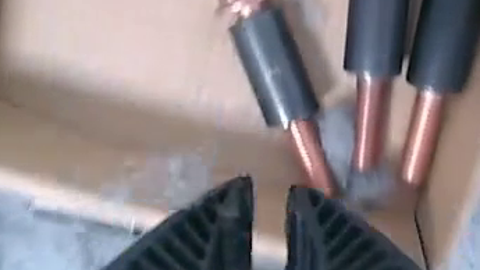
To pan the camera from the short dark metal sleeve at pixel (455, 9) toward the smooth black cylindrical sleeve at pixel (266, 46), which way should it turn, right or left?
Answer: left
From the camera's view, can you rule out the smooth black cylindrical sleeve at pixel (266, 46) being to the left of the short dark metal sleeve at pixel (455, 9)?
Answer: no
